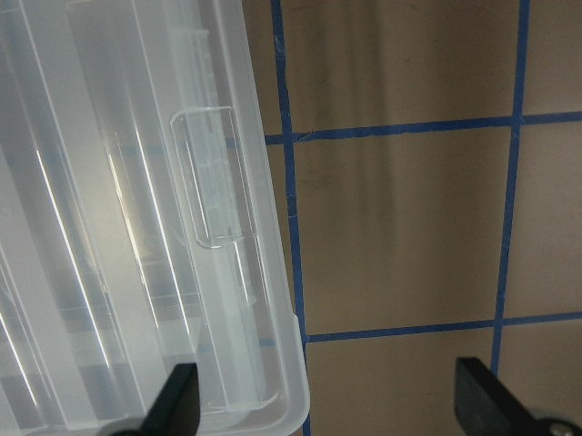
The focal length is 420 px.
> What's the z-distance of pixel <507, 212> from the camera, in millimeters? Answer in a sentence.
Pixel <507, 212> is at a depth of 466 millimeters.
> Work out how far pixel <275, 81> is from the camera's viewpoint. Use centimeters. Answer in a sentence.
The z-distance from the camera to pixel <275, 81> is 41.5 centimeters.
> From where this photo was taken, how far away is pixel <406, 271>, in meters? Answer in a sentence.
From where the picture was taken, pixel <406, 271> is about 0.483 meters away.
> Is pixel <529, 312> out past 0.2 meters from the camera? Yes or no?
yes
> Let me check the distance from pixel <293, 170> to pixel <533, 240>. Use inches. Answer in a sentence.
The straight-line distance between pixel <293, 170> and pixel <533, 240> is 11.2 inches.
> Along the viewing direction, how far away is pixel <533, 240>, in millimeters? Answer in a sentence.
Pixel <533, 240> lies at roughly 478 millimeters from the camera.
